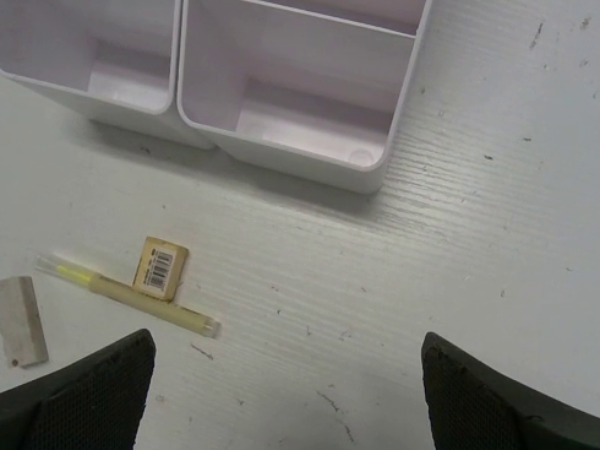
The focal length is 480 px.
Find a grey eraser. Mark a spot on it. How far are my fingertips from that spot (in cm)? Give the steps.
Where the fingertips would meet: at (286, 342), depth ≈ 14.9 cm
Grey eraser: at (16, 309), depth ≈ 29.1 cm
Ahead = object depth - fingertip depth = 29.1 - 14.9 = 14.2 cm
Right of the fingertips ≈ -17.1 cm
Down from the fingertips ≈ -0.4 cm
Distance = √(ahead² + right² + down²) = √(14.2² + (-17.1)² + (-0.4)²) = 22.2 cm
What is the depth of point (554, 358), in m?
0.258
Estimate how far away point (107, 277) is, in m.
0.291
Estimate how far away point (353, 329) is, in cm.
27.3
